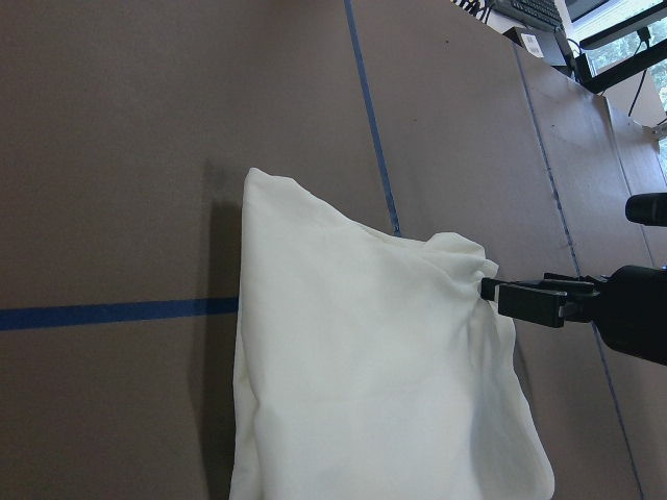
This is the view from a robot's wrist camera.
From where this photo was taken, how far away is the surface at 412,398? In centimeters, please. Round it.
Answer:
around 36 cm
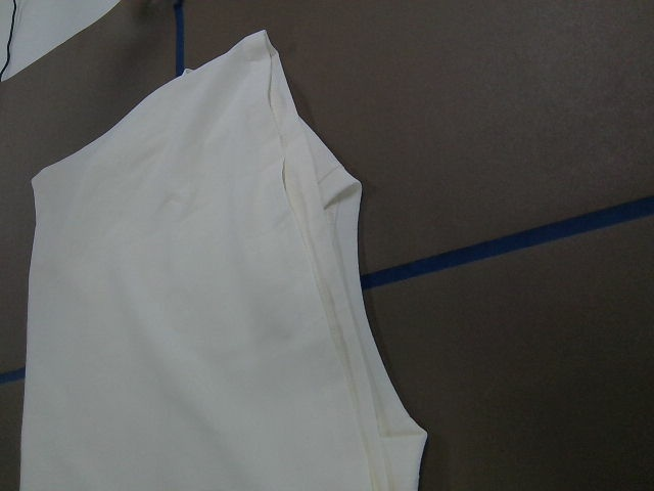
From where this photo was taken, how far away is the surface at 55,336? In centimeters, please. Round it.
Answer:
around 42 cm
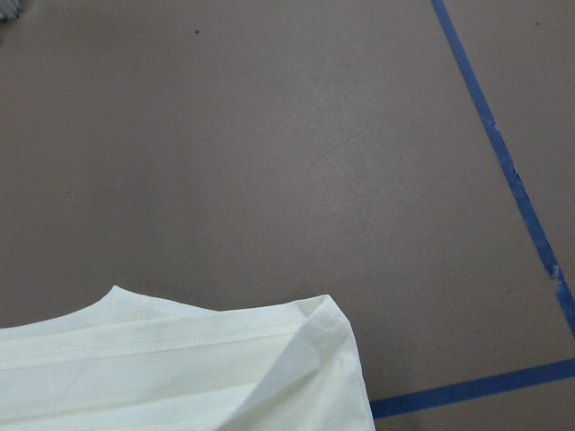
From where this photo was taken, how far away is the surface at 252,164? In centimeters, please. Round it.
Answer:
around 31 cm
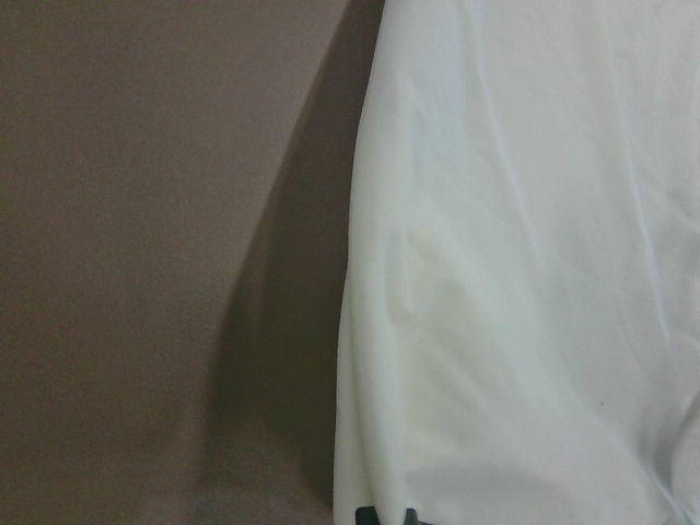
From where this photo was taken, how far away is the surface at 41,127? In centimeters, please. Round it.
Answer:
around 15 cm
